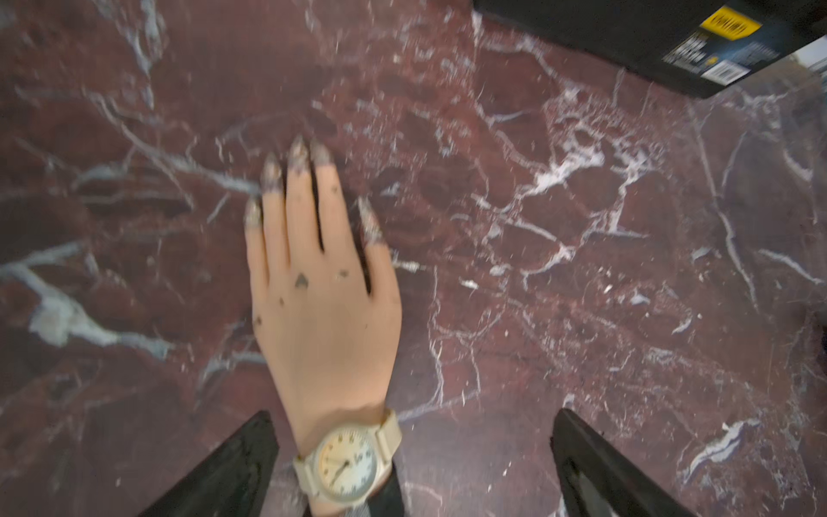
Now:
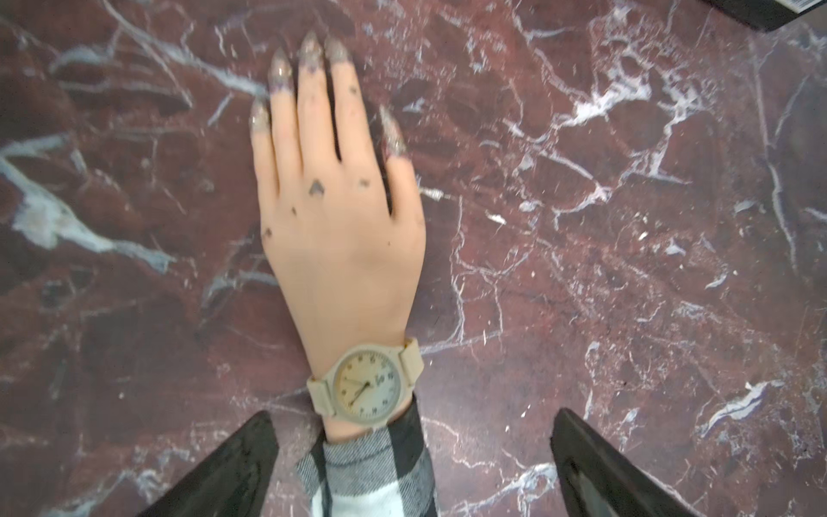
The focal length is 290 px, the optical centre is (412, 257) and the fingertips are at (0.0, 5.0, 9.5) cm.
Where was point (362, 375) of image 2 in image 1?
[342, 455]
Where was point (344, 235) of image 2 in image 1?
[326, 322]
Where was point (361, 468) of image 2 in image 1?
out of view
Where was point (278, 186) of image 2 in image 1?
[268, 277]
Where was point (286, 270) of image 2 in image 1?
[274, 355]
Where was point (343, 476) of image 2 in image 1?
out of view
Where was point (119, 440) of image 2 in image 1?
out of view
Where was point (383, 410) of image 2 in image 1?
[362, 488]
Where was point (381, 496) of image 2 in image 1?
out of view
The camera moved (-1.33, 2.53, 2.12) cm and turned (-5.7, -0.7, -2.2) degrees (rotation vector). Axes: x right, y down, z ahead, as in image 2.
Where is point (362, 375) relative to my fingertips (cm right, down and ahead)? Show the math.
Same point in image 1: (342, 455)
Lens distortion: small, but non-square pixels can throw off triangulation
Estimated depth: about 12.6 cm
Right of the camera: about -2.2 cm
Down from the camera: about 4.8 cm
Offset = (right, down, depth) - fingertips = (-2.2, 4.8, 12.6) - (0.0, 5.0, 9.5) = (-2.2, -0.2, 3.1) cm
Would the fingertips close on that exact spot? no
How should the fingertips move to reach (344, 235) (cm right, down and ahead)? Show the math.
Same point in image 1: (326, 322)
Lens distortion: small, but non-square pixels can throw off triangulation
Estimated depth: about 13.9 cm
Right of the camera = (x - centre x) * depth / focal length = (344 - 412) * 13.9 / 290 = -3.3 cm
Down from the camera = (y - centre y) * depth / focal length = (235 - 257) * 13.9 / 290 = -1.1 cm
Offset = (right, down, depth) - fingertips = (-3.3, -1.1, 13.9) - (0.0, 5.0, 9.5) = (-3.3, -6.1, 4.4) cm
Would the fingertips close on that exact spot? no
